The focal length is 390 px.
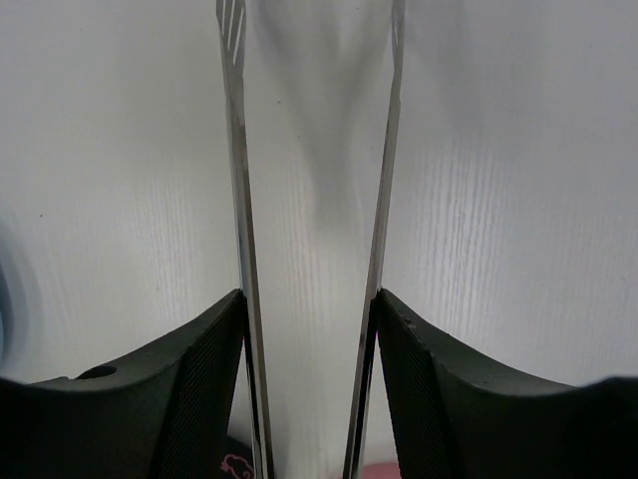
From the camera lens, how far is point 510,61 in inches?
8.35

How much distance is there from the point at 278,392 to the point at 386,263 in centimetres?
12.5

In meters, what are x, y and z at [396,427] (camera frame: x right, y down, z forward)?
(0.023, 0.055, 0.115)

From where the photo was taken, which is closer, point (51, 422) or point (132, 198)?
point (51, 422)

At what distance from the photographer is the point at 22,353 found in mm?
301

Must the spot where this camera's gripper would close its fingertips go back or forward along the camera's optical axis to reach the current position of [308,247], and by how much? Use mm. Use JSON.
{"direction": "forward", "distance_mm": 103}

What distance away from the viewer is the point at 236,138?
239 millimetres

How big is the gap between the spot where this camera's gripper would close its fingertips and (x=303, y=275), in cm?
10.9

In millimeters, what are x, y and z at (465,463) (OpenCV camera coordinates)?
(24, 37, 64)

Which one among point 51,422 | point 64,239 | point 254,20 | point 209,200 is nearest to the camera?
point 51,422

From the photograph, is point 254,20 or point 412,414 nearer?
point 412,414

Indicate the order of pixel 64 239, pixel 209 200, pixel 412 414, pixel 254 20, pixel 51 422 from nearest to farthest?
pixel 51 422, pixel 412 414, pixel 254 20, pixel 209 200, pixel 64 239

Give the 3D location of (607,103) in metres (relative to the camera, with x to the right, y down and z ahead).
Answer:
(0.161, -0.078, 0.215)

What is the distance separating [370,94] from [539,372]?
210 millimetres

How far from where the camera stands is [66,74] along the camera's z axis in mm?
241

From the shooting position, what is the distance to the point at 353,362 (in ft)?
0.886

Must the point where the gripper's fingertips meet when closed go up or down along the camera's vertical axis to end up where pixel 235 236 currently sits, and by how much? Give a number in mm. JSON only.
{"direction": "up", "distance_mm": 25}

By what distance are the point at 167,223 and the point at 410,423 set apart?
212mm

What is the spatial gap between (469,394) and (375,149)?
0.188 meters

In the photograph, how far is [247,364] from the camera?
28.0cm

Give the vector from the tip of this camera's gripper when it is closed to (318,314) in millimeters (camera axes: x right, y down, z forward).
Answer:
(3, 28, 115)

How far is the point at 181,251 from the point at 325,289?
3.94 inches

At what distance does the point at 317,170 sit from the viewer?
239 millimetres

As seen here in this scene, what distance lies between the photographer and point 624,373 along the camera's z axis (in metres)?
0.250

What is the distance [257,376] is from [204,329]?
19.7 cm

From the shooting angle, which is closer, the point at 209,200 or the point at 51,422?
the point at 51,422

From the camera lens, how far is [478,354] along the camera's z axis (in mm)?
88
